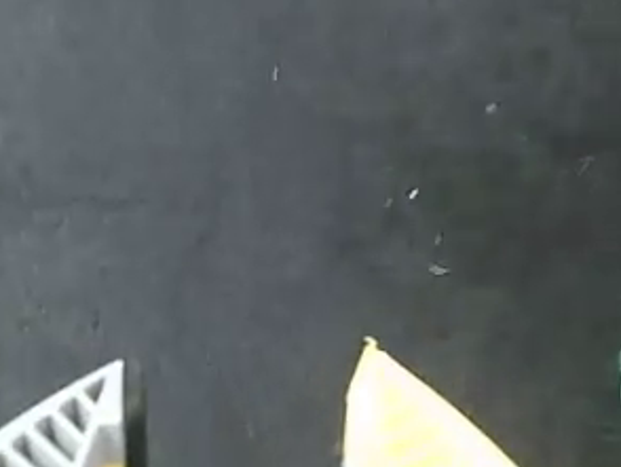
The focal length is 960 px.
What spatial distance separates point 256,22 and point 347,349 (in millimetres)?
101

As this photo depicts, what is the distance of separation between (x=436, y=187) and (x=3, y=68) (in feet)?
0.438

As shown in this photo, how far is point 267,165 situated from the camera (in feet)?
0.929

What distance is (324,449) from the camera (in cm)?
27.2

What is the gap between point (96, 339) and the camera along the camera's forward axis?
271 millimetres

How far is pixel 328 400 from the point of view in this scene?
0.274 meters

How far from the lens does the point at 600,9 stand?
299 mm

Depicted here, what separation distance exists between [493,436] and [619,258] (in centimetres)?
6.3

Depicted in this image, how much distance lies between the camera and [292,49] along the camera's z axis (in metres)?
0.289

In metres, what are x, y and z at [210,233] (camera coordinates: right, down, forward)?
(-0.029, 0.000, 0.279)

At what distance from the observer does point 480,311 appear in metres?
0.282

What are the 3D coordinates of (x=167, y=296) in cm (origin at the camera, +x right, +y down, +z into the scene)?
(-4.1, 1.8, 27.5)

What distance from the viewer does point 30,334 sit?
0.884 ft

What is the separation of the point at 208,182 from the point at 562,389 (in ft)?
0.380

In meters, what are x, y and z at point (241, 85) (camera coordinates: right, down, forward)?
(-0.020, -0.044, 0.286)

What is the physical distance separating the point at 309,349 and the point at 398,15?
103 millimetres

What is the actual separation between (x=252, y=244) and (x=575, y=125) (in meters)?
0.100

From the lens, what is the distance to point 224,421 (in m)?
0.270
